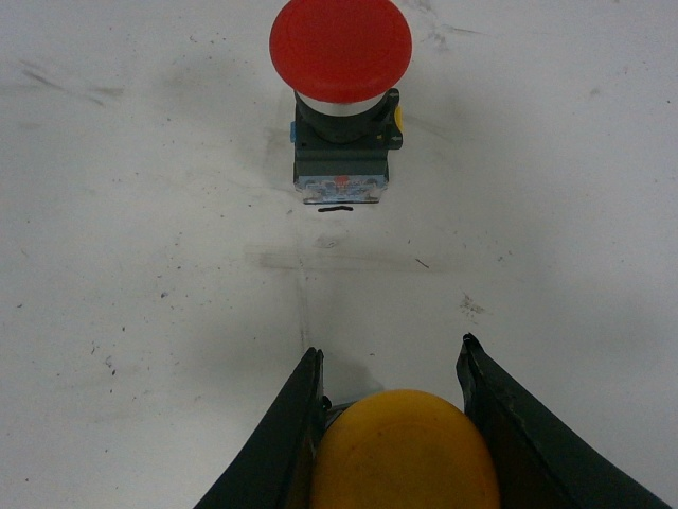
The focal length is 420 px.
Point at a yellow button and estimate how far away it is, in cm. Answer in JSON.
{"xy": [400, 450], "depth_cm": 7.4}
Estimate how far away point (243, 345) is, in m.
0.160
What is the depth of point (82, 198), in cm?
17.7
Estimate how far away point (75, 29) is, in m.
0.204
